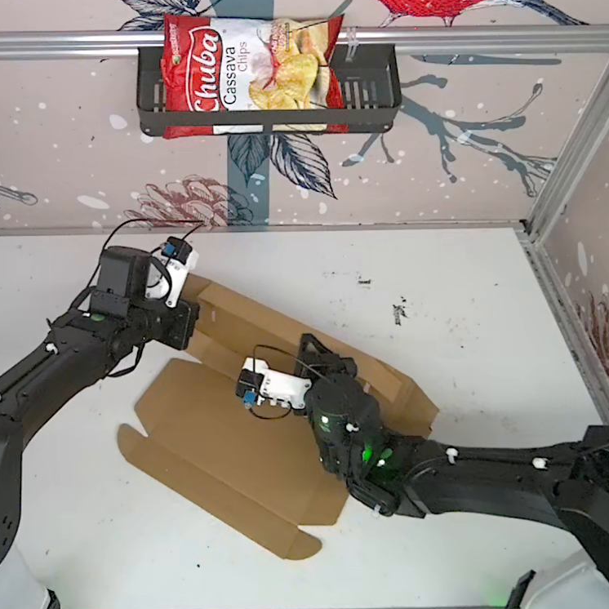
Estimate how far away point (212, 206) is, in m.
1.244
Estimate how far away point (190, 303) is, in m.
0.821
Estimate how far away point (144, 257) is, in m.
0.738
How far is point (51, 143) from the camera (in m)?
1.124
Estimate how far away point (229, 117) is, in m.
0.898
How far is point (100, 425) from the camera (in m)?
0.966
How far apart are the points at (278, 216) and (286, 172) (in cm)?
10.5
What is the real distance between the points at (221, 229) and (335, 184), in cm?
25.5
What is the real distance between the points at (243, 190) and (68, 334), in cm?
65.4
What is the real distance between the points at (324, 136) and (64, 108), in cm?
48.0
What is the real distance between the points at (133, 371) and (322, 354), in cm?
25.8
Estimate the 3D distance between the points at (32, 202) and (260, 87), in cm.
57.7
